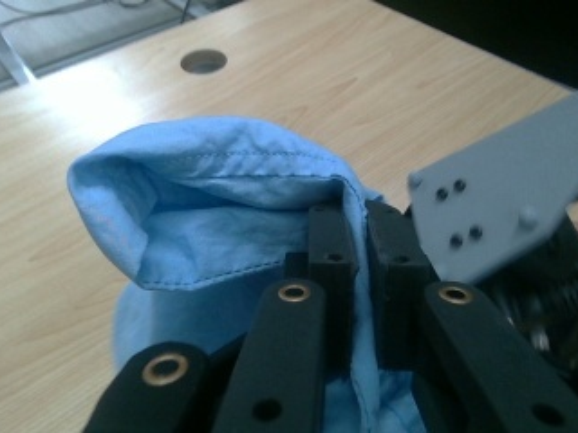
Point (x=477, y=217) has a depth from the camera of 5.2 in.
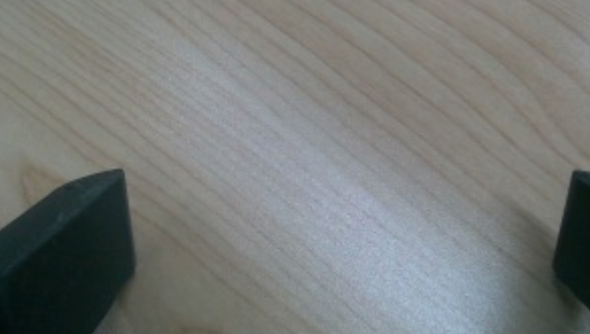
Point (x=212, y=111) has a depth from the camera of 4.5 in.
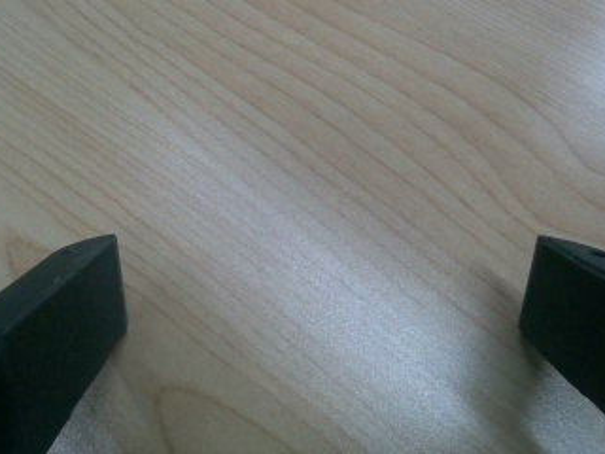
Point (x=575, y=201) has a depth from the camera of 4.5 in.
